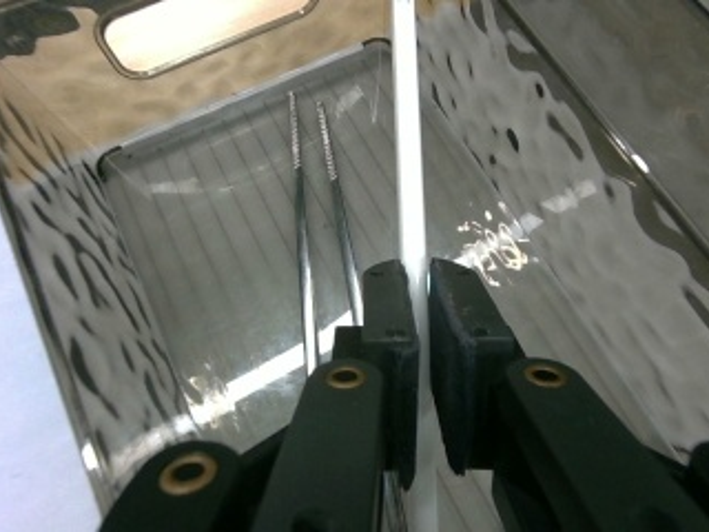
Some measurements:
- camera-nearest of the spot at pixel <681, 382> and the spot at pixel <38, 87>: the spot at pixel <681, 382>
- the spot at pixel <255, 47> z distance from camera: 21 cm
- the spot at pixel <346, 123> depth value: 22 cm
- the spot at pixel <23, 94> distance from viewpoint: 17 cm
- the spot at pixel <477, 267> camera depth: 20 cm
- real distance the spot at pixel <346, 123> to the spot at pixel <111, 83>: 10 cm
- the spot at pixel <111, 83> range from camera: 19 cm
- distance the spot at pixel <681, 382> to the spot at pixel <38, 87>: 24 cm
